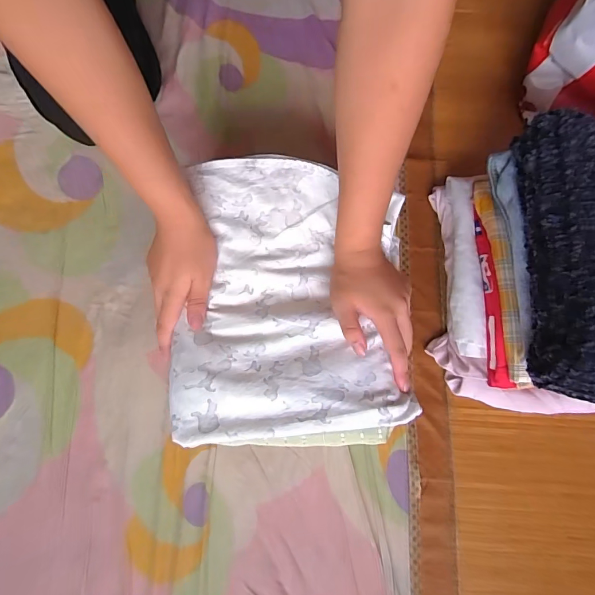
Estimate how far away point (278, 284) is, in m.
0.41
